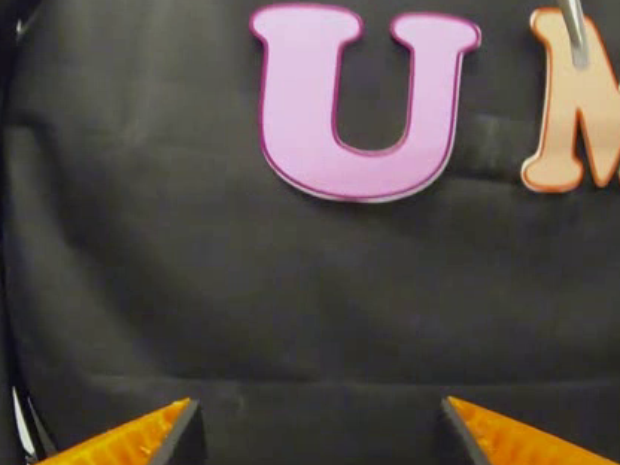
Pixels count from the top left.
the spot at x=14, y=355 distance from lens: 0.566 m.
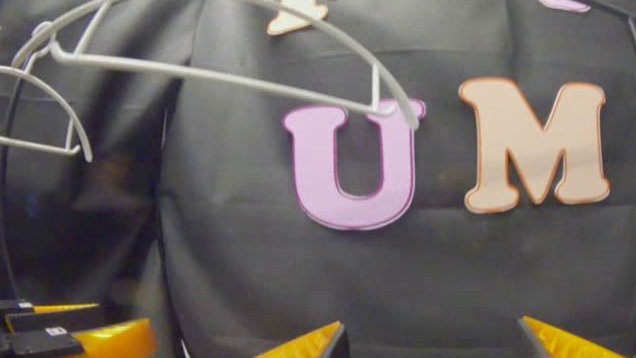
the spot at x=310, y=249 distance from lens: 0.660 m.
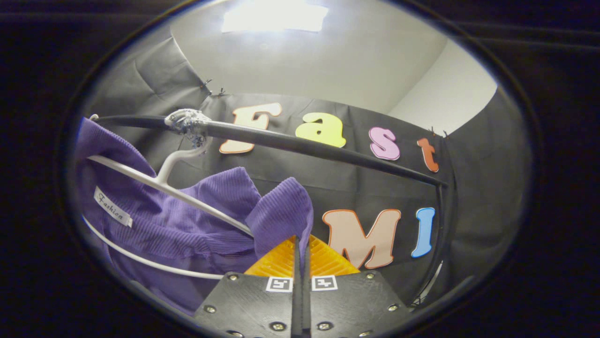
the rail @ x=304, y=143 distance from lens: 0.153 m.
